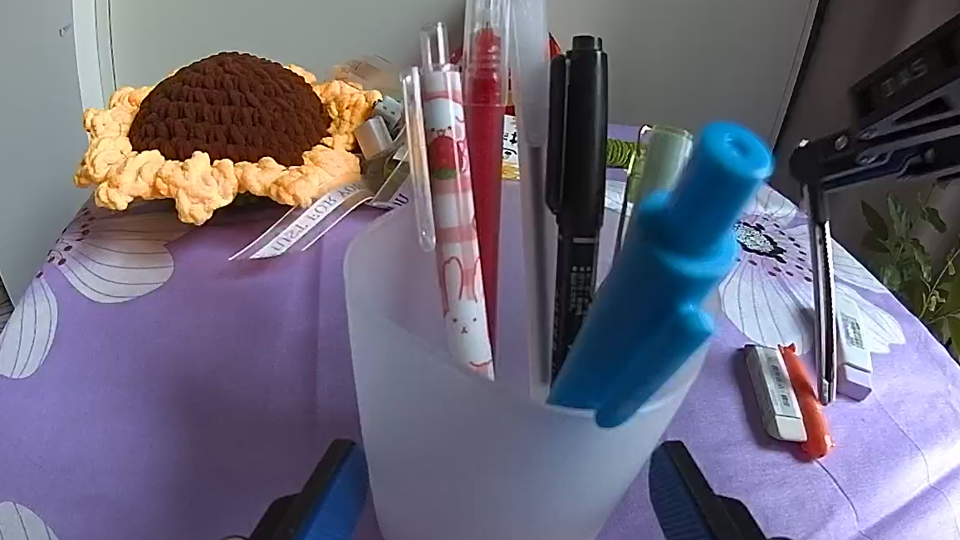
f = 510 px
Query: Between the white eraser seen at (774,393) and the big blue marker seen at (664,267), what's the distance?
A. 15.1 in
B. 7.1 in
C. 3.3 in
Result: B. 7.1 in
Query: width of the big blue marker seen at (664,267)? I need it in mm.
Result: 12 mm
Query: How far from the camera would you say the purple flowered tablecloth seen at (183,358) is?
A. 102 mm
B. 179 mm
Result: B. 179 mm
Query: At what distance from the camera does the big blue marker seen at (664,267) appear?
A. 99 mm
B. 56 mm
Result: B. 56 mm
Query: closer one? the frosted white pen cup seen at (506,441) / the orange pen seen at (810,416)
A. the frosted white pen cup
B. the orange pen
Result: A. the frosted white pen cup
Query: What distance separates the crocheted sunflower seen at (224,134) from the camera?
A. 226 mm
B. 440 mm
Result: A. 226 mm
